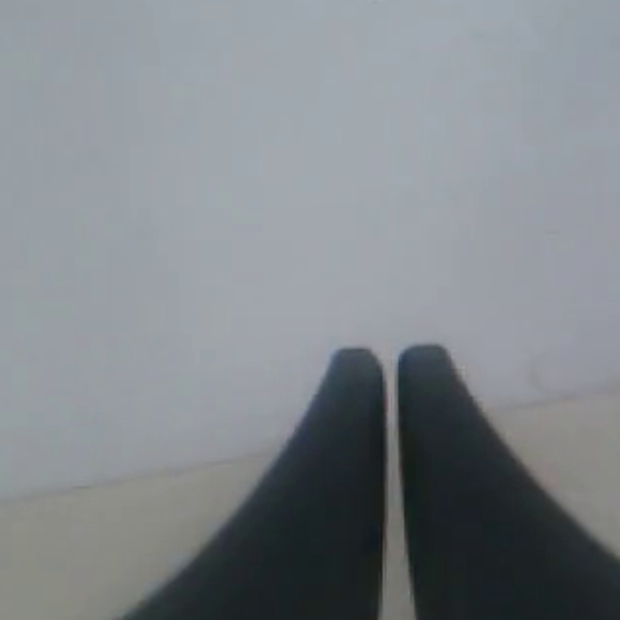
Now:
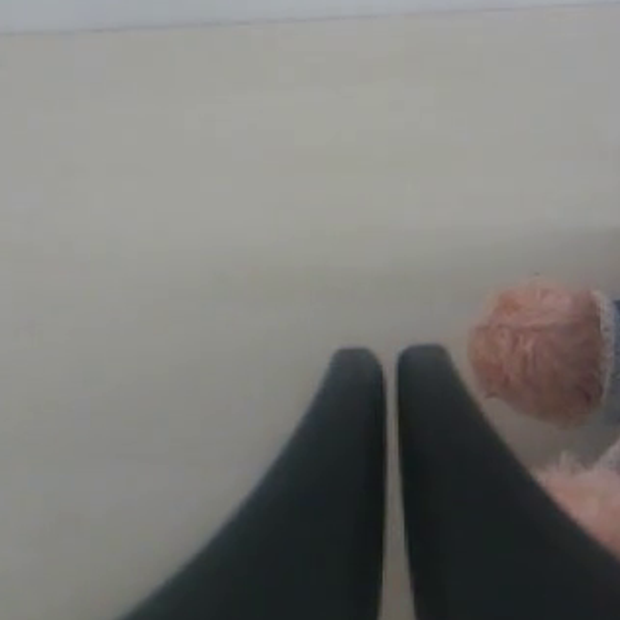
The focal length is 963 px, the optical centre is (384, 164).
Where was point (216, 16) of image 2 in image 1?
[25, 493]
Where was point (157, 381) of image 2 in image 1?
out of view
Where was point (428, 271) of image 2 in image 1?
out of view
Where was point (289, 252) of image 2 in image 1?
out of view
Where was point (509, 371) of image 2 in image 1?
out of view
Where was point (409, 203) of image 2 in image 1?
out of view
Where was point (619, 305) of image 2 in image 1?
out of view
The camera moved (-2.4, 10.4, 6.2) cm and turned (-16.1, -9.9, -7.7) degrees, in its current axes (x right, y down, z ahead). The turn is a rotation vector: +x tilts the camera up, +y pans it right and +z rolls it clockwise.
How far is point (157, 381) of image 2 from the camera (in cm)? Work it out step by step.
Match in image 1: out of view, so can't triangulate
Depth by eye: about 39.4 cm
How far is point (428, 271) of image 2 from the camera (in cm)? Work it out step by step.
Match in image 1: out of view, so can't triangulate
Depth by eye: about 43.7 cm
